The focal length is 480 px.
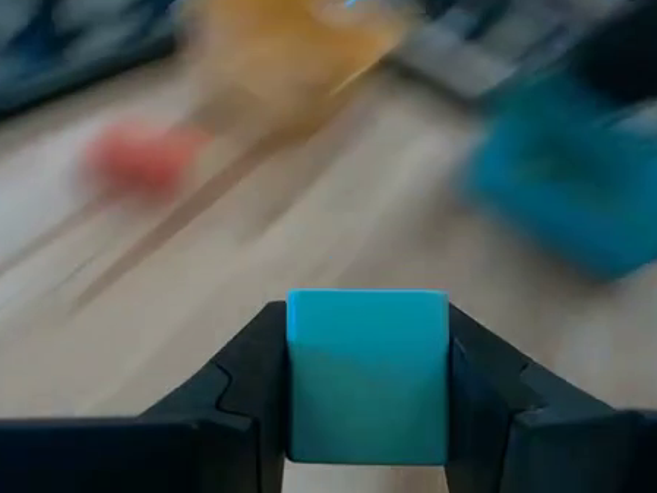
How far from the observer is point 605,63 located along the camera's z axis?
457 millimetres

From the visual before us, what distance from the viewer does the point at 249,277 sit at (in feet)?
0.97

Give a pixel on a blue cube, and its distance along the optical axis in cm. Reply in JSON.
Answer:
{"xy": [369, 373], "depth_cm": 8.3}

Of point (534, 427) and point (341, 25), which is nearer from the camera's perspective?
point (534, 427)

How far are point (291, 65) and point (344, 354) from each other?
31.4 centimetres

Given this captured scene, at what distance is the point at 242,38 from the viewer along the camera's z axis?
14.04 inches

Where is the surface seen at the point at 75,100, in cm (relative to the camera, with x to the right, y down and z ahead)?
(-19.2, -11.1, 35.1)

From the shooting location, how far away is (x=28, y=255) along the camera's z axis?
25.3 cm

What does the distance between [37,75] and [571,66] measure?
48.1 cm

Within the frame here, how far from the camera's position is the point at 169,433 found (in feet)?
0.12

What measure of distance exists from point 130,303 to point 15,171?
4.80 inches

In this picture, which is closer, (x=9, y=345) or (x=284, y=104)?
(x=9, y=345)

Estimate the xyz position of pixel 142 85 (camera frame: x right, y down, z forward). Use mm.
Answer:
(-157, -136, 392)

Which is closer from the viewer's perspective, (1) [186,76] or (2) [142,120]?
(2) [142,120]

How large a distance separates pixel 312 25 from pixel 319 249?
307 mm

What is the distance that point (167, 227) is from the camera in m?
0.30

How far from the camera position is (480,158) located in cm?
41.8

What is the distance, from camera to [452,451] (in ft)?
0.27
